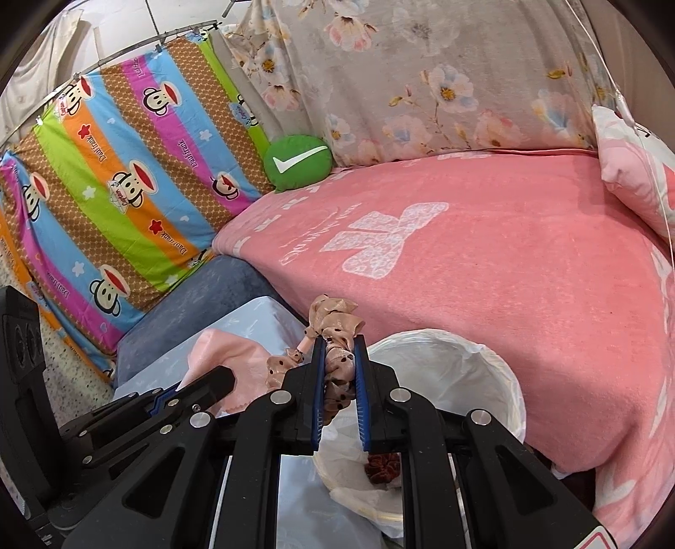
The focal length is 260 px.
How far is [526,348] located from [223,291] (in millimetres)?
872

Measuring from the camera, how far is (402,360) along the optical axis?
14.49 inches

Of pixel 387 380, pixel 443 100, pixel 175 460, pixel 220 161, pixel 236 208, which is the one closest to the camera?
pixel 175 460

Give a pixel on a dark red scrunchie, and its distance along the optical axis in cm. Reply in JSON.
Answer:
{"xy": [381, 463], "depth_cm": 34.8}

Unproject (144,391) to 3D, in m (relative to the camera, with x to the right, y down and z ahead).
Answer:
(-0.524, 0.288, 0.513)

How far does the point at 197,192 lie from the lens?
1.009m

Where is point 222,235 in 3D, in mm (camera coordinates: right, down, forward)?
(-537, -222, 1107)

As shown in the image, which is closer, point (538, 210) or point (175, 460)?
point (175, 460)

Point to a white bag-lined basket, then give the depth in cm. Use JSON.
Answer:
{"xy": [472, 368], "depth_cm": 30.2}

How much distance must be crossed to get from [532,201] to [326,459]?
56.5 centimetres

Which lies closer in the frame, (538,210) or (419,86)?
(538,210)

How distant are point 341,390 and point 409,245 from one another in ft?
1.320

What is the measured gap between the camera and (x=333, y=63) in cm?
74.2

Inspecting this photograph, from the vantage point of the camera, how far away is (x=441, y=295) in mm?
347

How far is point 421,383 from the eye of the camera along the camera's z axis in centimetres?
39.1

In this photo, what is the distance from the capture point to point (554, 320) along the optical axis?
230 mm

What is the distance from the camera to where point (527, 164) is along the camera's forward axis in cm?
51.1

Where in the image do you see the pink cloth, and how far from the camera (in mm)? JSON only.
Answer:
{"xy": [224, 357], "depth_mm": 149}

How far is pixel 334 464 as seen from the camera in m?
0.258
